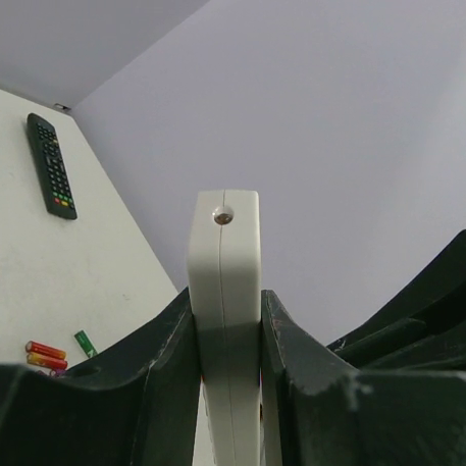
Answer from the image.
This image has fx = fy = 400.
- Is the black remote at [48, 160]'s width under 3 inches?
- yes
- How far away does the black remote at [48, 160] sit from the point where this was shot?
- about 59.1 centimetres
